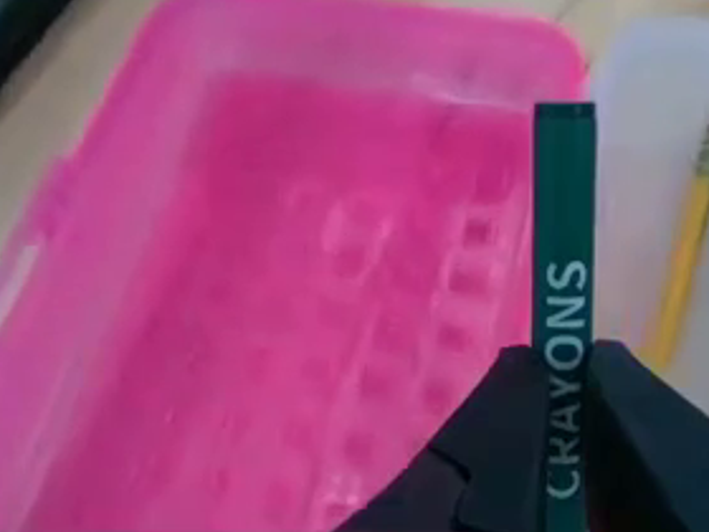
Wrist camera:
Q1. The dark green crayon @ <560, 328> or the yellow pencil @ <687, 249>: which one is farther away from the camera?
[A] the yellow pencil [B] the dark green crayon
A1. A

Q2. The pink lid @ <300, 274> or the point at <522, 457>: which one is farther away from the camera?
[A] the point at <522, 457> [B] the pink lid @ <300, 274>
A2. B

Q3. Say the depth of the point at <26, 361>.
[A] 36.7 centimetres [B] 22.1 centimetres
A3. B

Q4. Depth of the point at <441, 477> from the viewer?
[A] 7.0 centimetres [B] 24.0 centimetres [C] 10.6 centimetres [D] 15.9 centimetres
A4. A

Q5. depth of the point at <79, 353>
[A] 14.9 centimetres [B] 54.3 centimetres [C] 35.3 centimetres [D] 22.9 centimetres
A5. D

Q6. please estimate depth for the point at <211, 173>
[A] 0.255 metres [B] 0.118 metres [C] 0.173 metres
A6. A

